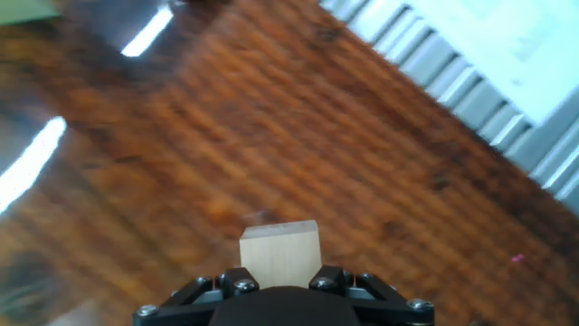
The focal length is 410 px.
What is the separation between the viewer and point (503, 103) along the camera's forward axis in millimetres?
493

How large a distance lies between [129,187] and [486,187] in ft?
1.40

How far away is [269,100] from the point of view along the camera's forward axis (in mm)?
489

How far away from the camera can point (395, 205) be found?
49.1 centimetres

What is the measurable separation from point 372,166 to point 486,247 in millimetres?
167

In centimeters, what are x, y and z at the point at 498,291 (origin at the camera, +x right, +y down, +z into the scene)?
(24.6, 15.8, 49.2)

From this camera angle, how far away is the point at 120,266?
489 millimetres

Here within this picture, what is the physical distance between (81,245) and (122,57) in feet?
0.75

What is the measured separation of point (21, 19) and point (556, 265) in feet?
2.26

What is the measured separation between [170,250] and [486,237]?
1.240 ft

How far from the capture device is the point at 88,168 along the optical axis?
1.599 ft

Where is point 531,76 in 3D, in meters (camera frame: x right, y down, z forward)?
(0.287, -0.099, 0.493)

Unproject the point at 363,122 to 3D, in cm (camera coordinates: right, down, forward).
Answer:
(8.5, -4.4, 49.1)

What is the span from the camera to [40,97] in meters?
0.49

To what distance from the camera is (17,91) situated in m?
0.49

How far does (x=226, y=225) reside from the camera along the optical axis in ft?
1.61

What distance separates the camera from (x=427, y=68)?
0.49 metres

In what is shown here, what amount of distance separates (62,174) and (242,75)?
0.24 meters
